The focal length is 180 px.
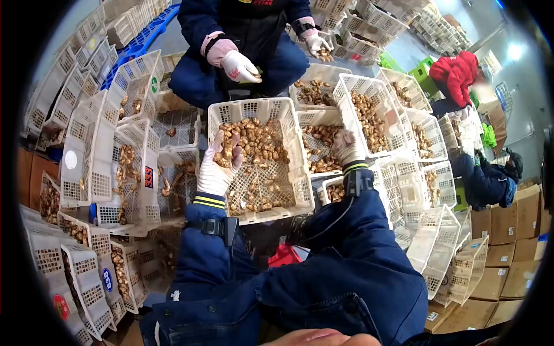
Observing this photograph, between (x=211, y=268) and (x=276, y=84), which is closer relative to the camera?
(x=211, y=268)

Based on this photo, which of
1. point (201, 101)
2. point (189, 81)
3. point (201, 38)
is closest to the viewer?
point (201, 38)

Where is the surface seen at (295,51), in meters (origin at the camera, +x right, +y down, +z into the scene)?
(0.035, -0.470, 0.575)

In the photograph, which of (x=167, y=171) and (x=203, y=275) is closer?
(x=203, y=275)

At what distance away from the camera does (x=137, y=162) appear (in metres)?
0.652

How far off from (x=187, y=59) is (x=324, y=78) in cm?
98.5

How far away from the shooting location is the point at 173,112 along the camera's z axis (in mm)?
925

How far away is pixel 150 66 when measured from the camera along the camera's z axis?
0.722m

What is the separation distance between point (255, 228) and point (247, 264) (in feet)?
1.518

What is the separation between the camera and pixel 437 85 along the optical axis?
1301mm

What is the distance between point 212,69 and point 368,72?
1651 millimetres

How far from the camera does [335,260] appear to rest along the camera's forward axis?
0.870 ft

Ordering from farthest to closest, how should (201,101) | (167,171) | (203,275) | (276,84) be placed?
1. (167,171)
2. (276,84)
3. (201,101)
4. (203,275)

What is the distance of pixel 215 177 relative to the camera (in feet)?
1.268

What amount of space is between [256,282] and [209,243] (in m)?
0.157

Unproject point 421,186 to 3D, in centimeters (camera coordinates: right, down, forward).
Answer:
(79.6, 9.1, 81.8)

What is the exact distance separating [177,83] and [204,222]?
1.652ft

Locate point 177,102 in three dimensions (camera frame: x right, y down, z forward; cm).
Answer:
(-67.4, -42.8, 88.4)

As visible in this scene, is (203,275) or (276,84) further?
(276,84)

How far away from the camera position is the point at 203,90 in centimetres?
55.3

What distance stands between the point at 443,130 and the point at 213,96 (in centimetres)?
195.1

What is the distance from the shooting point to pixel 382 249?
230 mm

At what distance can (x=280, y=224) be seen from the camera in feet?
3.100
